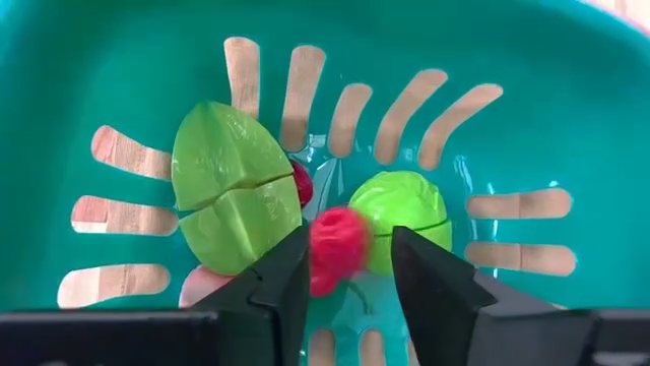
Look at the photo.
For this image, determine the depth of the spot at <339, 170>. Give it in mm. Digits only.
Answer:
179
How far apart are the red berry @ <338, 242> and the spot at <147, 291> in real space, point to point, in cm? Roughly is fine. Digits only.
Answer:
9
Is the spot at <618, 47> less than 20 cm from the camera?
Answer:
yes
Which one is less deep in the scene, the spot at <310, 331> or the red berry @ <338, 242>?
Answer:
red berry @ <338, 242>
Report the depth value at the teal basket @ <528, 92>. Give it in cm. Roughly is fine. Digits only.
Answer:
13
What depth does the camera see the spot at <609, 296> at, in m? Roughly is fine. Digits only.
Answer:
0.13
